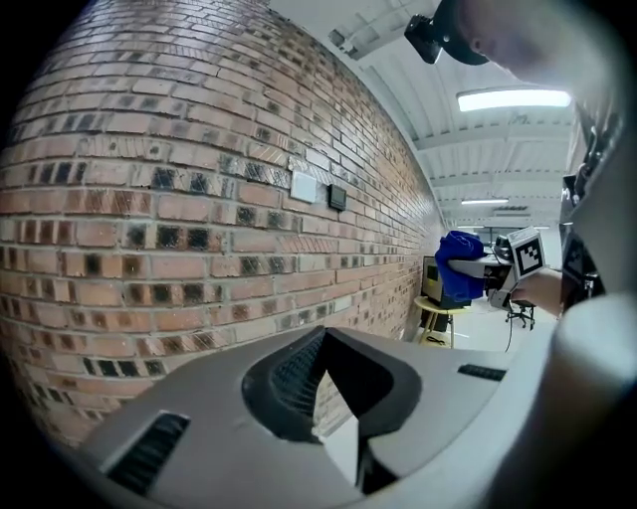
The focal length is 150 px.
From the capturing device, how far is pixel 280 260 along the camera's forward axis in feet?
1.357

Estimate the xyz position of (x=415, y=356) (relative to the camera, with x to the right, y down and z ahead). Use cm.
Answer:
(4.9, 5.4, 6.1)

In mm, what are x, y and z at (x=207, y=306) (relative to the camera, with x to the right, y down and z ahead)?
(-260, 124, 285)

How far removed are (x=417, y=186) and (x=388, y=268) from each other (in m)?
1.341

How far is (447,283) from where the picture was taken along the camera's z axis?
0.241 m

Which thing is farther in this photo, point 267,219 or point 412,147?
point 412,147

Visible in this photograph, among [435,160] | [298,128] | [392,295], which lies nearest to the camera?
[298,128]

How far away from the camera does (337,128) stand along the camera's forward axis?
553 millimetres

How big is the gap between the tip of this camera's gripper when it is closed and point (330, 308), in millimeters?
491

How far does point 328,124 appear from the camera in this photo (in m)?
0.515

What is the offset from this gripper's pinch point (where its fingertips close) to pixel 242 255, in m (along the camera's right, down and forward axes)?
(-0.200, -0.046, 0.231)

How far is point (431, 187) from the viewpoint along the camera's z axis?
2.595 m

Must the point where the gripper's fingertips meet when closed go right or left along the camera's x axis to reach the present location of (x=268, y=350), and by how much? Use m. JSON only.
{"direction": "left", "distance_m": 0.038}

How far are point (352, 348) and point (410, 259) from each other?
1533 millimetres

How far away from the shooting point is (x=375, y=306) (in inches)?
33.67

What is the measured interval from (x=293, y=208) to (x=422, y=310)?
2.796m

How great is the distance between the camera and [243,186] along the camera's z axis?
1.080ft

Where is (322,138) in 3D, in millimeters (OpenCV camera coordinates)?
(7, -442, 498)

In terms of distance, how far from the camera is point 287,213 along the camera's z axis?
16.58 inches

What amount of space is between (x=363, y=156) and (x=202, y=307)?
2.972 feet

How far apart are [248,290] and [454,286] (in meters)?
0.457

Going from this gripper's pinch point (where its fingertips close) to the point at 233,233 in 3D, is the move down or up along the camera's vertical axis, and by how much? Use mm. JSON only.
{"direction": "up", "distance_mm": 100}

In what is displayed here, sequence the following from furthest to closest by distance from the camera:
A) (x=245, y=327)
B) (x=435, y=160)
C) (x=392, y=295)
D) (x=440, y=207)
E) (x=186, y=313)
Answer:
(x=440, y=207)
(x=435, y=160)
(x=392, y=295)
(x=245, y=327)
(x=186, y=313)

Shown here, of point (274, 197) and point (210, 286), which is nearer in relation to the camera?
point (210, 286)

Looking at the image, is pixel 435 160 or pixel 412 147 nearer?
pixel 412 147

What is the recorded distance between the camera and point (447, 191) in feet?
9.787

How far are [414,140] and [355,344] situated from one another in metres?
2.820
